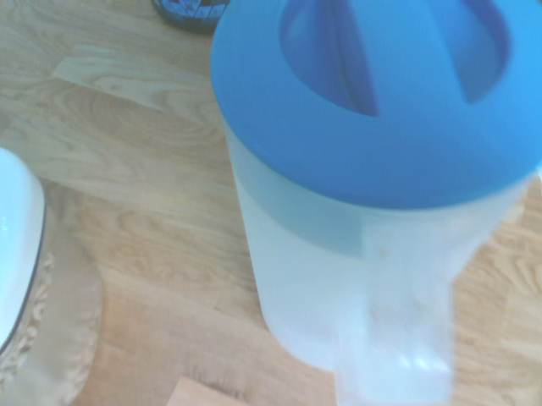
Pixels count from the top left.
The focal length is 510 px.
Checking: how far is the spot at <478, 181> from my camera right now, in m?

0.141 m

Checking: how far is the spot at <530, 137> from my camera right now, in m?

0.145 m

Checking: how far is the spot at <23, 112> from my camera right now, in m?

0.477 m

